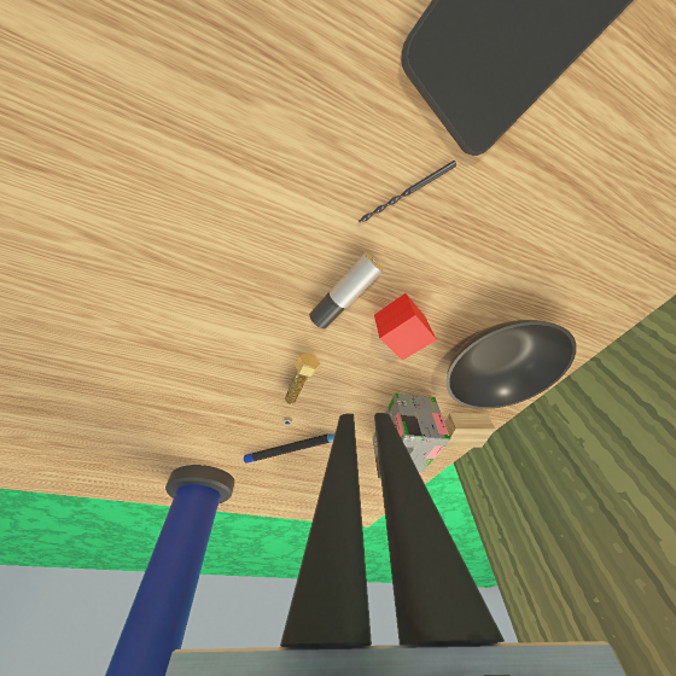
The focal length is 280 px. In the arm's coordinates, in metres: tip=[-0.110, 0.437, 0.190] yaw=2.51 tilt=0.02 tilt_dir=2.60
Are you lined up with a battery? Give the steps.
Battery: pixel (345, 291)
Going straight down, the gripper lands at: (348, 290)
Offset right in the picture ≈ -0.001 m
Offset up in the picture ≈ 0.000 m
Picture right, in the arm's axes = (cos(yaw), sin(yaw)) = (cos(2.51), sin(2.51)) = (-0.807, 0.590)
Picture up, in the arm's axes = (-sin(yaw), cos(yaw)) = (-0.590, -0.807)
Move = offset right × picture right + offset up × picture up = -0.001 × (-0.807, 0.590) + 0.000 × (-0.590, -0.807) = (0.001, -0.001) m
New position = tip + move = (-0.110, 0.437) + (0.001, -0.001) = (-0.109, 0.436) m
Distance to move = √(0.001² + (-0.001)²) = 0.001 m
Lined up (within 0.02 m)? 0.001 < 0.02, so yes
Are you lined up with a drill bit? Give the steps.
Drill bit: pixel (412, 190)
Going straight down, the gripper lands at: (348, 290)
Offset right in the picture ≈ 0.040 m
Offset up in the picture ≈ 0.062 m
Picture right, in the arm's axes = (cos(yaw), sin(yaw)) = (cos(2.51), sin(2.51)) = (-0.807, 0.590)
Picture up, in the arm's axes = (-sin(yaw), cos(yaw)) = (-0.590, -0.807)
Move = offset right × picture right + offset up × picture up = 0.040 × (-0.807, 0.590) + 0.062 × (-0.590, -0.807) = (-0.069, -0.026) m
New position = tip + move = (-0.110, 0.437) + (-0.069, -0.026) = (-0.179, 0.411) m
Distance to move = √((-0.069)² + (-0.026)²) = 0.074 m
Lined up (within 0.02 m)? 0.074 ≥ 0.02, so no
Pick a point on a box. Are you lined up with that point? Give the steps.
Box: pixel (417, 427)
Going straight down, the gripper lands at: (348, 290)
Offset right in the picture ≈ 0.067 m
Offset up in the picture ≈ -0.138 m
Picture right, in the arm's axes = (cos(yaw), sin(yaw)) = (cos(2.51), sin(2.51)) = (-0.807, 0.590)
Picture up, in the arm's axes = (-sin(yaw), cos(yaw)) = (-0.590, -0.807)
Move = offset right × picture right + offset up × picture up = 0.067 × (-0.807, 0.590) + (-0.138) × (-0.590, -0.807) = (0.027, 0.151) m
New position = tip + move = (-0.110, 0.437) + (0.027, 0.151) = (-0.083, 0.588) m
Distance to move = √(0.027² + 0.151²) = 0.153 m
Lined up (within 0.02 m)? 0.153 ≥ 0.02, so no
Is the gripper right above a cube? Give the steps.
Cube: pixel (403, 327)
Going straight down, the gripper lands at: (348, 290)
Offset right in the picture ≈ 0.040 m
Offset up in the picture ≈ -0.024 m
Picture right, in the arm's axes = (cos(yaw), sin(yaw)) = (cos(2.51), sin(2.51)) = (-0.807, 0.590)
Picture up, in the arm's axes = (-sin(yaw), cos(yaw)) = (-0.590, -0.807)
Move = offset right × picture right + offset up × picture up = 0.040 × (-0.807, 0.590) + (-0.024) × (-0.590, -0.807) = (-0.018, 0.043) m
New position = tip + move = (-0.110, 0.437) + (-0.018, 0.043) = (-0.128, 0.480) m
Distance to move = √((-0.018)² + 0.043²) = 0.047 m
Lined up (within 0.02 m)? 0.047 ≥ 0.02, so no
